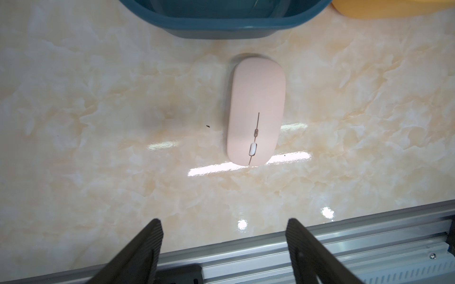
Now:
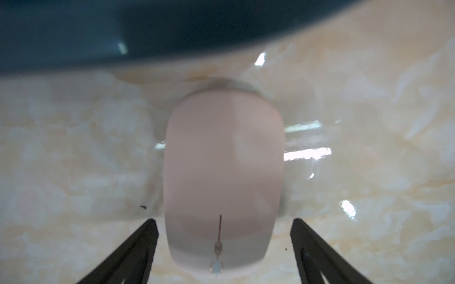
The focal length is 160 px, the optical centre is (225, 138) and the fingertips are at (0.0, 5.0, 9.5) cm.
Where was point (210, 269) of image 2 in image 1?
[249, 151]
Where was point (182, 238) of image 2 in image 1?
[237, 129]
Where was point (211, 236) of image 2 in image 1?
[253, 125]
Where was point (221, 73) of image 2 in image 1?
[256, 51]
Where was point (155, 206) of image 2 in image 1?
[214, 125]
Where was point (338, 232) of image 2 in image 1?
[311, 143]
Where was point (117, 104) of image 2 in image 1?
[203, 65]
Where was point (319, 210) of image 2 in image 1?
[301, 128]
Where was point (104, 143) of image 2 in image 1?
[193, 86]
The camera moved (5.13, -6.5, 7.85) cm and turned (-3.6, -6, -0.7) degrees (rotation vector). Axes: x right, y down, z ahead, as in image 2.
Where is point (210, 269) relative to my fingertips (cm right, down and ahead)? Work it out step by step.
Same point in image 1: (249, 151)
Lens distortion: small
With the camera's turn undone = (249, 151) rotated by (3.6, 6, 0.7) degrees = (266, 141)
Disparity in y = 141 - 269 = -128 px
Pixels from centre = 141 - 138 = 3 px
Depth = (focal length * move down - pixels from centre * move ahead) / disparity = (160 * (-6.5) - 3 * 7.85) / (-128) = (-1040 - 23.55) / (-128) = -1063.55 / (-128) = 8.3 cm
Right of the camera ≈ -0.8 cm
Down from the camera ≈ 6.4 cm
From the fingertips = (right, down, depth) - fingertips = (-0.8, 6.4, 8.3) - (0.0, 5.0, 9.5) = (-0.8, 1.4, -1.2) cm
Between the fingers? yes
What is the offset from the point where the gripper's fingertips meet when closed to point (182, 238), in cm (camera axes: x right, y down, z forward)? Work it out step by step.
Same point in image 1: (237, 129)
Lens distortion: small
With the camera's turn undone = (237, 129) rotated by (3.6, 6, 0.7) degrees = (254, 119)
Disparity in y = 119 - 238 = -119 px
Pixels from centre = 119 - 138 = -19 px
Depth = (focal length * move down - pixels from centre * move ahead) / disparity = (160 * (-6.5) - (-19) * 7.85) / (-119) = (-1040 - (-149.15)) / (-119) = -890.85 / (-119) = 7.5 cm
Right of the camera ≈ -2.0 cm
Down from the camera ≈ 4.4 cm
From the fingertips = (right, down, depth) - fingertips = (-2.0, 4.4, 7.5) - (0.0, 5.0, 9.5) = (-2.0, -0.6, -2.0) cm
Between the fingers? maybe
